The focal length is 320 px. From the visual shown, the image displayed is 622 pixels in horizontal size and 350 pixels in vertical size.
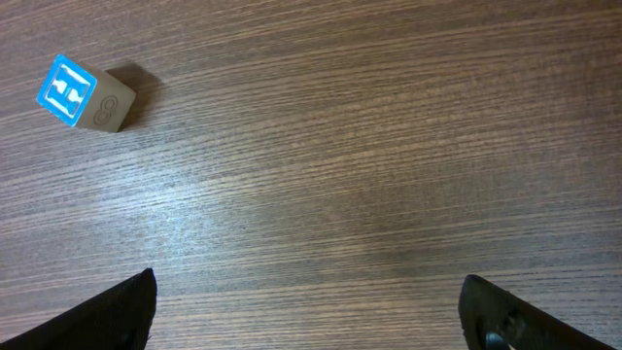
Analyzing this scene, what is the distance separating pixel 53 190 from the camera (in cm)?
21.0

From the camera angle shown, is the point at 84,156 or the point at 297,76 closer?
the point at 297,76

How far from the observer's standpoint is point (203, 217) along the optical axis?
19.1cm

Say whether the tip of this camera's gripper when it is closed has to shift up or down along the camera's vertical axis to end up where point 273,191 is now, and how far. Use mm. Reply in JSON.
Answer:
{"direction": "up", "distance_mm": 25}

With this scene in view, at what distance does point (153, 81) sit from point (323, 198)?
12.9 cm

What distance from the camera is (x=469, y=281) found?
0.090 meters

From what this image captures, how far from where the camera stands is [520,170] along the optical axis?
160 millimetres

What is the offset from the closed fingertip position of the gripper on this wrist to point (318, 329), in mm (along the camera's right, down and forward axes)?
(6, 54, 84)

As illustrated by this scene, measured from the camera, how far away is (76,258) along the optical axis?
207 millimetres

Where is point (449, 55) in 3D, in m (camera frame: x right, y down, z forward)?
(0.075, -0.062, 0.166)

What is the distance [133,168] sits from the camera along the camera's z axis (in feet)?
0.655

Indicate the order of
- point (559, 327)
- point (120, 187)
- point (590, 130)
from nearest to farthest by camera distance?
point (559, 327) → point (590, 130) → point (120, 187)

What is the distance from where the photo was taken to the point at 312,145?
0.588 feet

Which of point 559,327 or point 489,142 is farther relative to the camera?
point 489,142

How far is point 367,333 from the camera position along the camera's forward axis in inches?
6.86

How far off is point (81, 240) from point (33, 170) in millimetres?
60

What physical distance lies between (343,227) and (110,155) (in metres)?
0.156

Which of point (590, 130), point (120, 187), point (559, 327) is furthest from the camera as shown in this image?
point (120, 187)

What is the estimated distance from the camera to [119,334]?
0.256 feet

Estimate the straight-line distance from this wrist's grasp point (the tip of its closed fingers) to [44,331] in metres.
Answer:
0.062

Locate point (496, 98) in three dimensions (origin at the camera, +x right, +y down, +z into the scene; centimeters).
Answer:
(9.7, -3.9, 16.2)

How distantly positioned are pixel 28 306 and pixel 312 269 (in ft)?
0.656

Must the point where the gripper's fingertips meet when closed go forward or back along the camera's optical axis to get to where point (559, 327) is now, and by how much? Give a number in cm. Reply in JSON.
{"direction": "back", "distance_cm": 3.2}

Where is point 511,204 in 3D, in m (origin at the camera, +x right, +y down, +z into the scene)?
(0.105, 0.016, 0.161)

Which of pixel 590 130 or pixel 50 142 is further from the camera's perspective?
pixel 50 142

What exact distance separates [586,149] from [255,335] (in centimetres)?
20.4

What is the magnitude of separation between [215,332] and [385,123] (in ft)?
0.521
